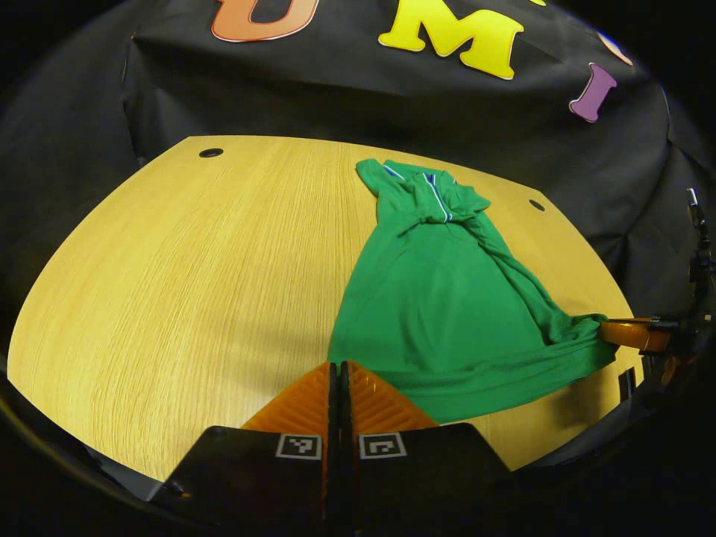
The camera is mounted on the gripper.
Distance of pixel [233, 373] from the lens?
about 14.9 cm
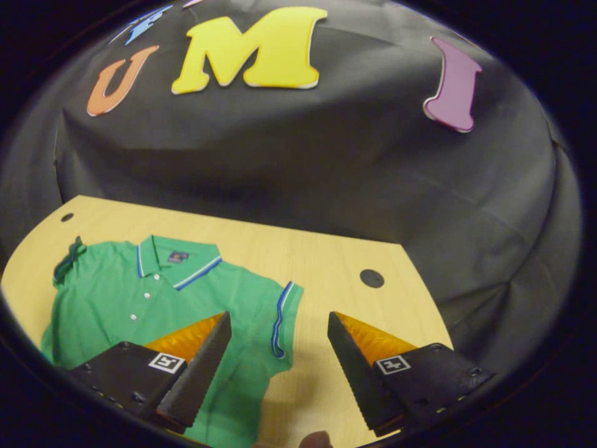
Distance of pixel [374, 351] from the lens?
about 8.2 cm
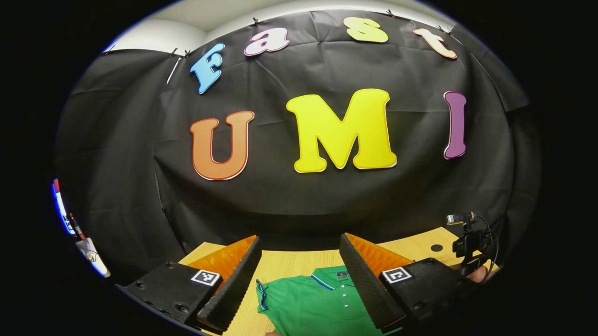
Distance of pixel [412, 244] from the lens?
about 37.4 cm
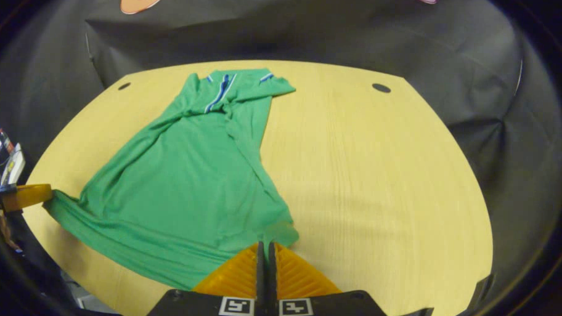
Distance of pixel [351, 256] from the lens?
about 18.4 cm
